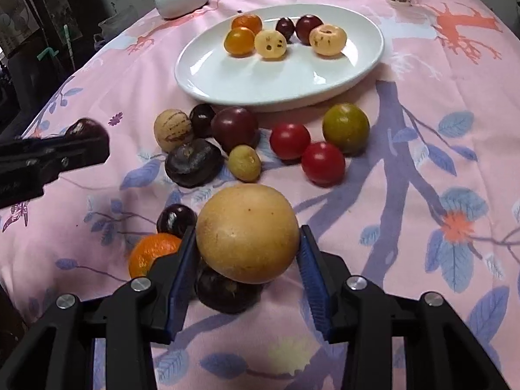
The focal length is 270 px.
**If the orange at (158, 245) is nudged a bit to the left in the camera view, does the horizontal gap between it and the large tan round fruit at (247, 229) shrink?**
No

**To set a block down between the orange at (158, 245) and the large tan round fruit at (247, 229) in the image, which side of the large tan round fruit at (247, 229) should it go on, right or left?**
Left

